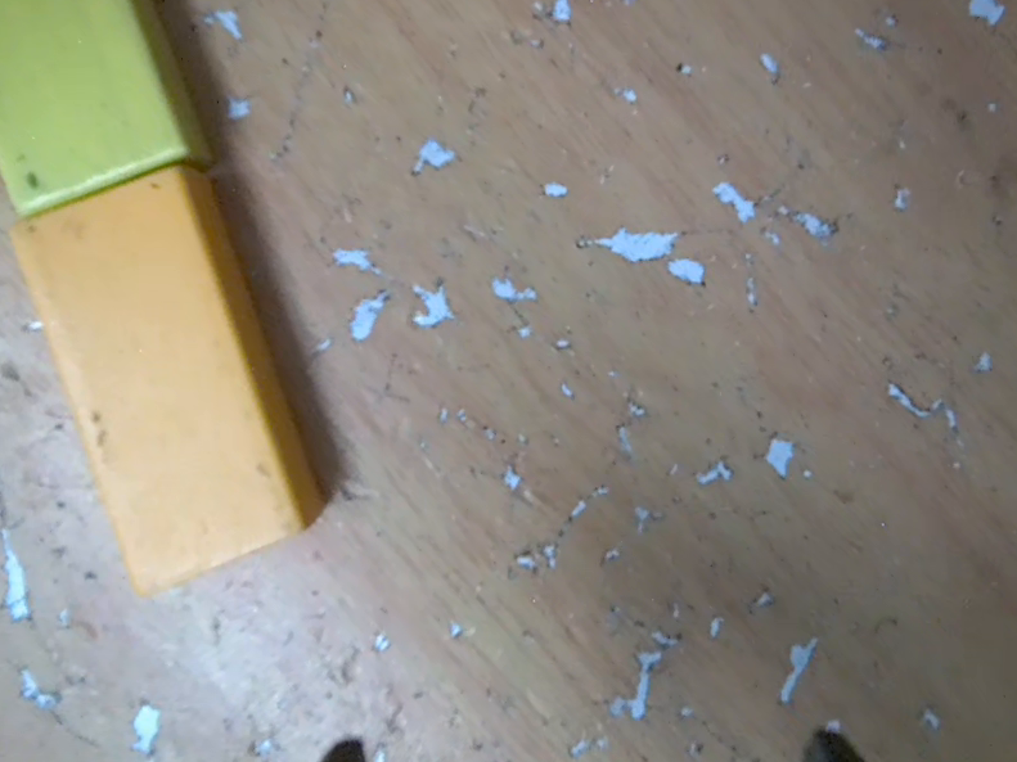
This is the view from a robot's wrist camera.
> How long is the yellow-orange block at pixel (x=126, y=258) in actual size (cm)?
5.9 cm
